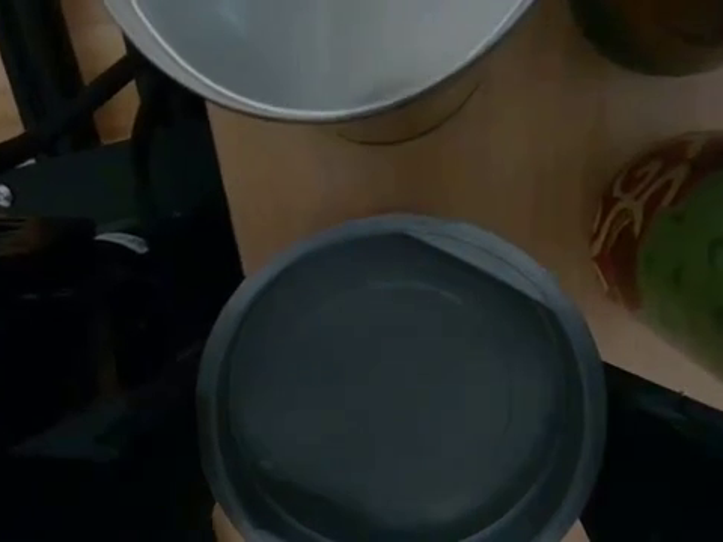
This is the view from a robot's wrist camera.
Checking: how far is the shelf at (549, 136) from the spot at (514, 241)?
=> around 1.4 inches
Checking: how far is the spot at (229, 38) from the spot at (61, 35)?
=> around 7.6 inches
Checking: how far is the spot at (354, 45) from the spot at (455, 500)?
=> around 3.0 inches
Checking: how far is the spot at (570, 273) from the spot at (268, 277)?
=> around 4.7 inches
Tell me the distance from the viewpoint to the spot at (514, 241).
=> around 6.4 inches
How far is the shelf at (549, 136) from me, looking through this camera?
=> around 6.1 inches
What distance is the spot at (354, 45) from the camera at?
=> around 2.5 inches
